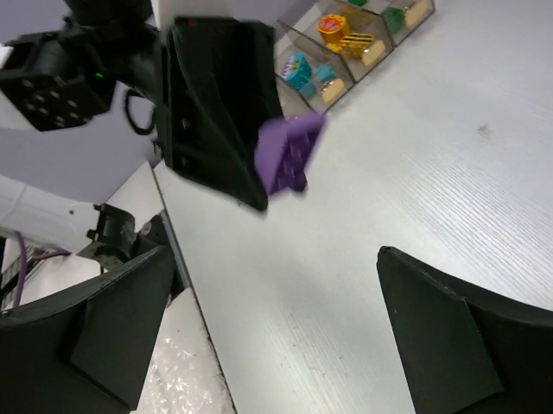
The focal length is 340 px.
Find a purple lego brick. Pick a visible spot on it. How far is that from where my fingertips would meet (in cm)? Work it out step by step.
Where the fingertips would meet: at (273, 253), depth ≈ 14.9 cm
Purple lego brick: at (287, 141), depth ≈ 17.9 cm
Forward = object depth - fingertip depth = 17.9 - 14.9 = 3.0 cm
Right of the fingertips ≈ 0.7 cm
Down from the fingertips ≈ -5.4 cm
Distance = √(forward² + right² + down²) = √(3.0² + 0.7² + (-5.4)²) = 6.2 cm
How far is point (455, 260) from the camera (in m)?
0.346
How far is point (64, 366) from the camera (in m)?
0.076
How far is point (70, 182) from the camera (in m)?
0.757
